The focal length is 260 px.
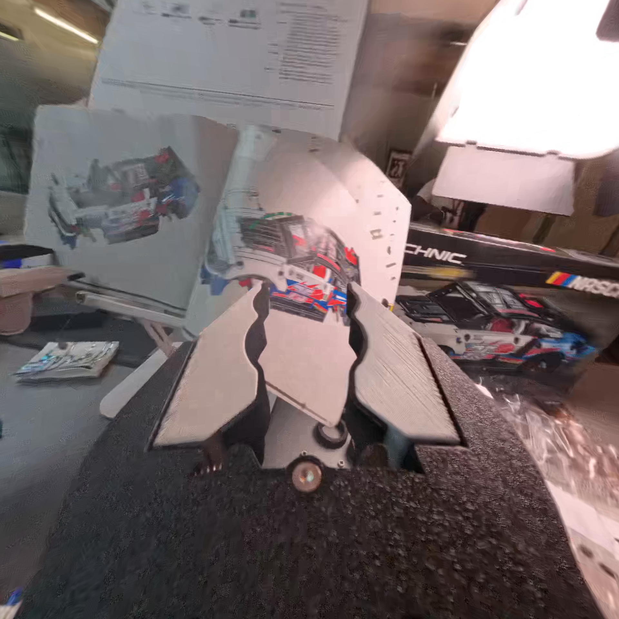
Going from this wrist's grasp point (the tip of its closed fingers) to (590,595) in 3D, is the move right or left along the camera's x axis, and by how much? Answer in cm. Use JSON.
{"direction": "right", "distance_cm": 4.5}

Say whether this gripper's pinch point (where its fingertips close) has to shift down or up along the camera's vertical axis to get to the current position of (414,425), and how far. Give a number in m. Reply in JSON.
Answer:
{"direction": "down", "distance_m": 0.044}

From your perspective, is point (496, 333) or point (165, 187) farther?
point (496, 333)

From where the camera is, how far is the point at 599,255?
0.335 metres

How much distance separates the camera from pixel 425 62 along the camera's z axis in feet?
6.773

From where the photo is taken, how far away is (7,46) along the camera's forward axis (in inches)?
123.50

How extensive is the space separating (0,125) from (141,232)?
581.8 cm

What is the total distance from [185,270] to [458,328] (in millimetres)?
387

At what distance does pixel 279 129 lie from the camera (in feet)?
0.781

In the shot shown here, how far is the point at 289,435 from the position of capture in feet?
1.147

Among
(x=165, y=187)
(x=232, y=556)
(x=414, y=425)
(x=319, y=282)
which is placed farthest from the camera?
(x=165, y=187)

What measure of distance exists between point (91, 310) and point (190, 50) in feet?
1.484

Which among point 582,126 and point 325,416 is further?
point 582,126

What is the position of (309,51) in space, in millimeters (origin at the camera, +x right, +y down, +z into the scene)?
(0, -257, 259)

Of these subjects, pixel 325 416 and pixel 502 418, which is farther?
pixel 325 416

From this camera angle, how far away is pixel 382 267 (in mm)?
275

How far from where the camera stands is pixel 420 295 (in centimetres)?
39.8

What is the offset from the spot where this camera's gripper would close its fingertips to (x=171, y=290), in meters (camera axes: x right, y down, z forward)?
(-0.140, -0.004, 0.112)

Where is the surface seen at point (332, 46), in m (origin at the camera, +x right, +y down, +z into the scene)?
(0.023, -0.260, 0.257)

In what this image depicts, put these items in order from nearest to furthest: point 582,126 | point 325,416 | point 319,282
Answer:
1. point 325,416
2. point 319,282
3. point 582,126

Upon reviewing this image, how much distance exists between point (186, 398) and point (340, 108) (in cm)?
29.2

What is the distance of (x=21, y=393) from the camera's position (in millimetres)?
352

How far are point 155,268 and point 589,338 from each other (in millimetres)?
546

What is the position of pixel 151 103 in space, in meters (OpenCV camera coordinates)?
(-0.168, -0.218, 0.275)

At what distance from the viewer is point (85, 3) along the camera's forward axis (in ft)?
10.309

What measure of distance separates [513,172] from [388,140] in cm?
189.9

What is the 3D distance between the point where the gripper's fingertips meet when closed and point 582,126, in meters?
0.379
